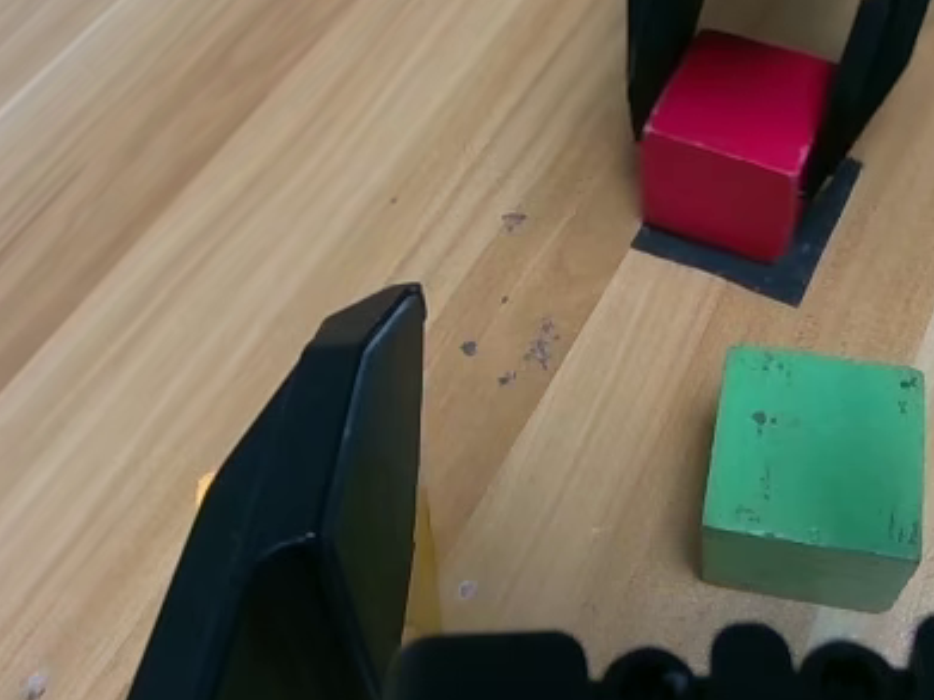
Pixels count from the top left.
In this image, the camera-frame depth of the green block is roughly 18.3 cm.
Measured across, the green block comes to 4.1 cm.
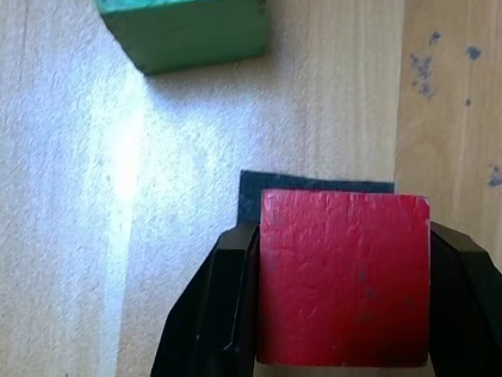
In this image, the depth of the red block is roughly 10.6 cm.
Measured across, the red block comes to 3.8 cm.
